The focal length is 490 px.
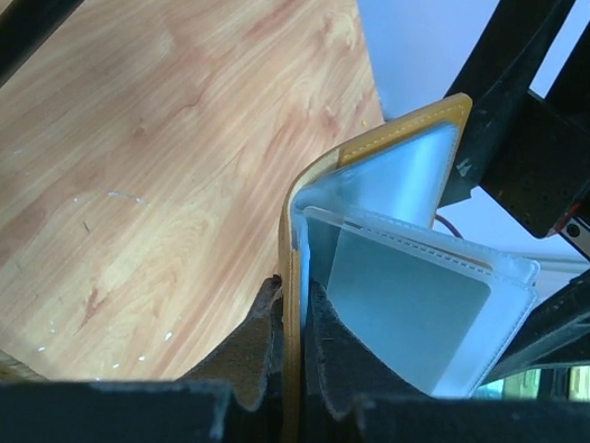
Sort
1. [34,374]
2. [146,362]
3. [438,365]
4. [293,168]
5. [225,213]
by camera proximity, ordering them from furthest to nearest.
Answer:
[293,168]
[225,213]
[146,362]
[34,374]
[438,365]

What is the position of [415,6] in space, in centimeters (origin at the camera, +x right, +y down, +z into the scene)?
(15.6, -27.8, 62.9)

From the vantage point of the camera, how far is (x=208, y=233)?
0.376m

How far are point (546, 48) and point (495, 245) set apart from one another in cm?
70.1

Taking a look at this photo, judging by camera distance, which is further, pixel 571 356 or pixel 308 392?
pixel 571 356

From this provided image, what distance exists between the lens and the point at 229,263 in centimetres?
40.0

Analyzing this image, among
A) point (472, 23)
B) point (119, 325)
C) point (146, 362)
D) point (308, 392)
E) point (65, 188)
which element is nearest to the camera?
point (308, 392)

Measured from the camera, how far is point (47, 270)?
26.0 centimetres

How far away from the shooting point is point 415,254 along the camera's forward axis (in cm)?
12.7

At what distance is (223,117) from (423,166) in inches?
10.21

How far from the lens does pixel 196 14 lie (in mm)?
355

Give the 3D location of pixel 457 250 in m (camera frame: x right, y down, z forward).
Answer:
(0.041, 0.007, 0.122)

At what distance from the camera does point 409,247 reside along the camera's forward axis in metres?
0.127

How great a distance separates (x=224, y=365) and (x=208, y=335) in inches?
12.25

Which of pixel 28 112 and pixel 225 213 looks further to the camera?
pixel 225 213

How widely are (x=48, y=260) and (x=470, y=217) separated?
712mm

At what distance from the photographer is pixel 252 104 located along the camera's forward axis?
421 millimetres

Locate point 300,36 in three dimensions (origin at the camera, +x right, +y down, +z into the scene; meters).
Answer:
(0.006, -0.186, 0.492)

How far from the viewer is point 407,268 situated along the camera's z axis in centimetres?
13.0

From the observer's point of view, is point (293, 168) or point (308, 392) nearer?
point (308, 392)

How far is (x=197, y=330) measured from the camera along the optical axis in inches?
14.51

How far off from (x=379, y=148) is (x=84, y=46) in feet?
0.695
